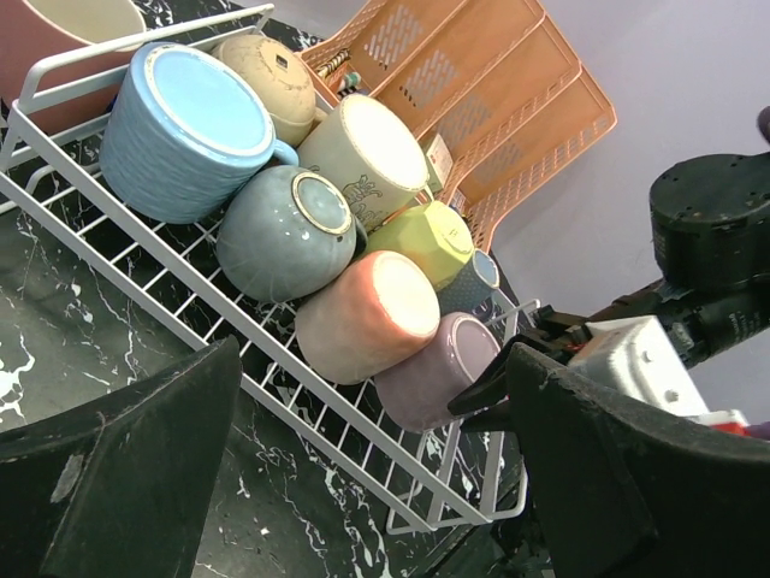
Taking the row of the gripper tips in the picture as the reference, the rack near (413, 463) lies below it.
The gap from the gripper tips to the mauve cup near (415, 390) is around 255 millimetres.
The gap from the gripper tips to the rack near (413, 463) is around 199 millimetres.
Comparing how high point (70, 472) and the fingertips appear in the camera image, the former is lower.
